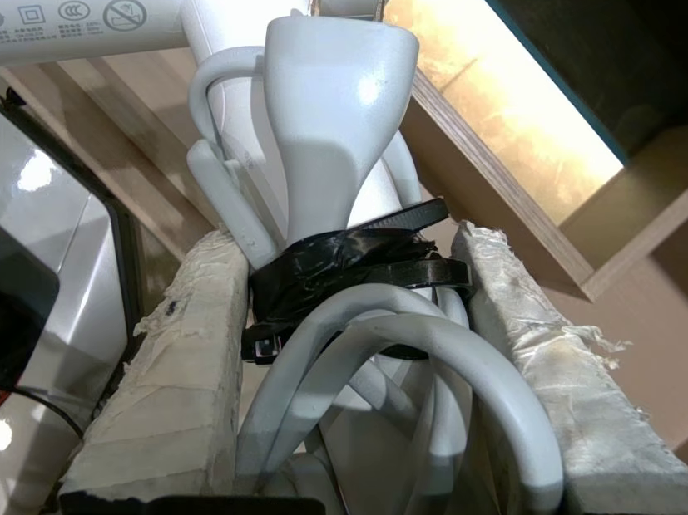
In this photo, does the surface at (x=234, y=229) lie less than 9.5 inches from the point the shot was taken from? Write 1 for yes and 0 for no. 1
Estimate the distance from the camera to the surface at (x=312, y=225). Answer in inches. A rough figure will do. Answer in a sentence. From the lens, the surface at (x=312, y=225) is about 4 inches away.
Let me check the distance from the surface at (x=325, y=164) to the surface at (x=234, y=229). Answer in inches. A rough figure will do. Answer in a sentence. The 3D distance between the surface at (x=325, y=164) and the surface at (x=234, y=229) comes to 1 inch.
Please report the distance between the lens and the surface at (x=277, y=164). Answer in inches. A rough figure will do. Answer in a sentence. Along the camera's viewing axis, the surface at (x=277, y=164) is 5 inches out.
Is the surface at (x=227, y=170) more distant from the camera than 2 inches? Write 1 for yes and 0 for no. 1
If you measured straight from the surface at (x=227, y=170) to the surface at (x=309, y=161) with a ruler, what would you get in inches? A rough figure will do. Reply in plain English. Straight-line distance, the surface at (x=227, y=170) to the surface at (x=309, y=161): 1 inch.
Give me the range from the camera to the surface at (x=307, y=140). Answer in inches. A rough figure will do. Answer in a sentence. The camera's distance to the surface at (x=307, y=140) comes out to 4 inches.
